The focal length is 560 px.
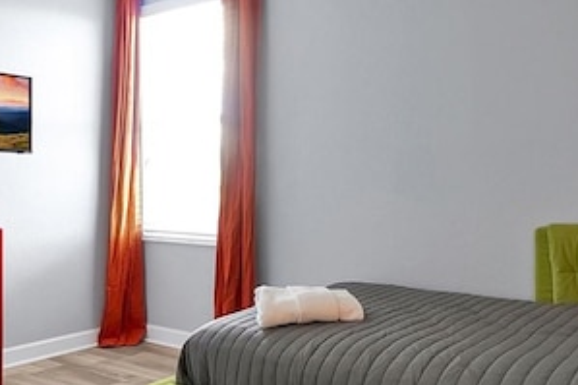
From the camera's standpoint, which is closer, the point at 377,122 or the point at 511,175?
the point at 511,175

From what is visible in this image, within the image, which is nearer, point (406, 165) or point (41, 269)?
point (406, 165)

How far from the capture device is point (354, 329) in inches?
79.2

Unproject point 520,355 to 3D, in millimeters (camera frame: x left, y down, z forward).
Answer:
(-711, 498, 1603)

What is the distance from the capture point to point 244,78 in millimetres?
3763

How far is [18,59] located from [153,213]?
4.48 ft

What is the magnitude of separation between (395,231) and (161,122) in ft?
7.27

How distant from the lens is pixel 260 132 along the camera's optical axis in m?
3.84

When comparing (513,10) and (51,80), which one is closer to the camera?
(513,10)

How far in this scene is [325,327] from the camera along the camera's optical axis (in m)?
2.06

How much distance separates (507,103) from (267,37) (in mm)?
1732

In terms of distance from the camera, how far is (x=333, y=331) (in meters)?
2.00

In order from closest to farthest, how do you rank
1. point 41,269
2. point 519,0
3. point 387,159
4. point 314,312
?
point 314,312 → point 519,0 → point 387,159 → point 41,269

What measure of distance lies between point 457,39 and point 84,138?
9.39ft

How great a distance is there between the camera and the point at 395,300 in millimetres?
2547

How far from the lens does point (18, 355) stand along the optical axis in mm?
4044

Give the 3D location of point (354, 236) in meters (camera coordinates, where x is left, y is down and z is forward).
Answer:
(-0.42, 0.27, 3.37)

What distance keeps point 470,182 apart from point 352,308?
1117 millimetres

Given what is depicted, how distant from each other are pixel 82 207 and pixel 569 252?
3.45 m

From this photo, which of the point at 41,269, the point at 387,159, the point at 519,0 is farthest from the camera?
the point at 41,269

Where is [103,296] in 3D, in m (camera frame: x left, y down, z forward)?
(1.36, 0.80, 4.56)

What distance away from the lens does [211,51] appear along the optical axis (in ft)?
13.9

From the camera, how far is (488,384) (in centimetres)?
147
